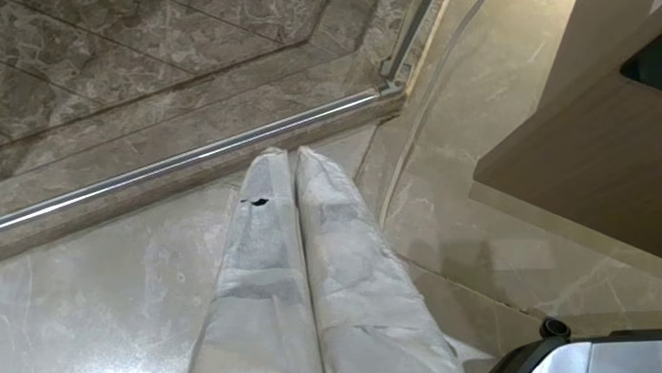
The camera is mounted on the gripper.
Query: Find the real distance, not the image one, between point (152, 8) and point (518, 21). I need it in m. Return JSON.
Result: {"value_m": 0.444}
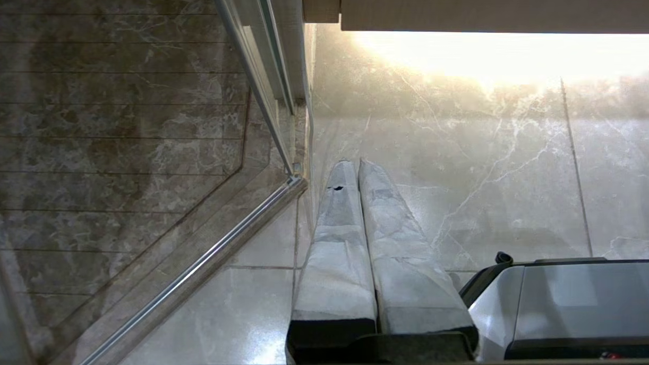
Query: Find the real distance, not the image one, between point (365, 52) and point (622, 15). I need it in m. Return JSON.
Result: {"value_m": 0.441}
